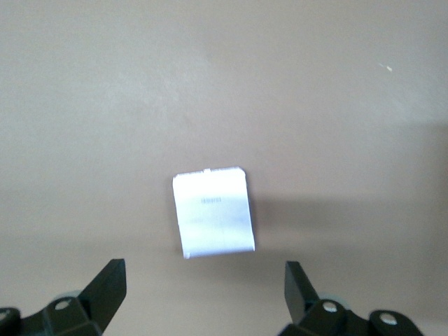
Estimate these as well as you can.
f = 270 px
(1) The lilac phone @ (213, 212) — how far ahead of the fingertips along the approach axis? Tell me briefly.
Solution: The approach depth from the fingertips to the lilac phone @ (213, 212) is about 4.4 in.
